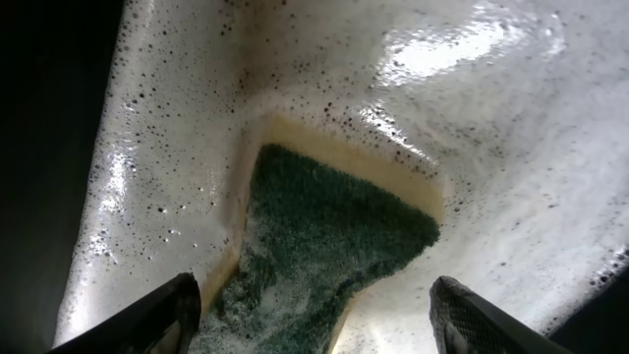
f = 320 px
depth to the green-topped yellow sponge at 334,236: 101 millimeters.
the green-topped yellow sponge at 334,236 ↔ the surface at 252,79 distance: 53 millimeters.
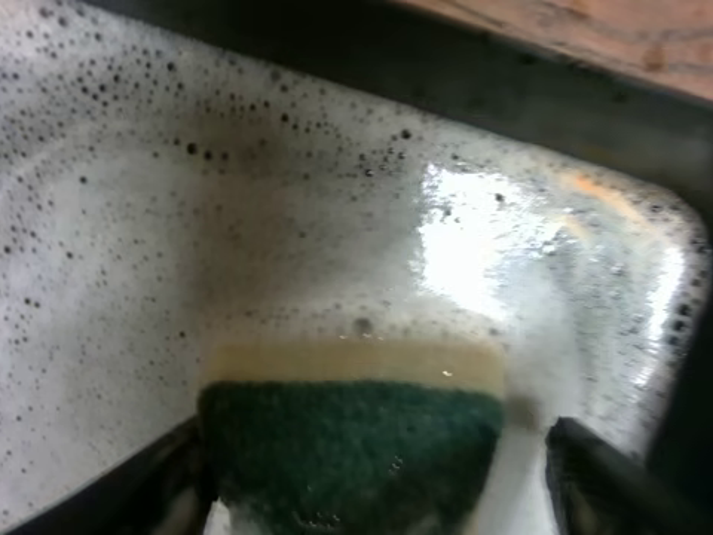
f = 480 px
depth to the green-topped sponge at 354,439: 85 millimeters.
the surface at 482,388 ↔ the green-topped sponge at 354,439 distance: 26 millimeters.
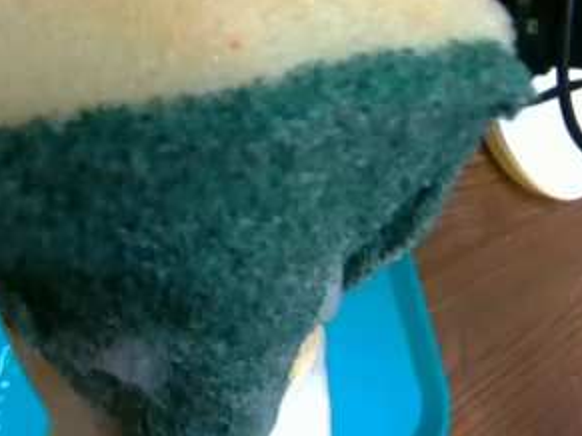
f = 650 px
depth to the surface at 577,315: 648 millimeters.
the sponge at 187,165 ↔ the pale plate at 547,163 distance: 644 millimeters.
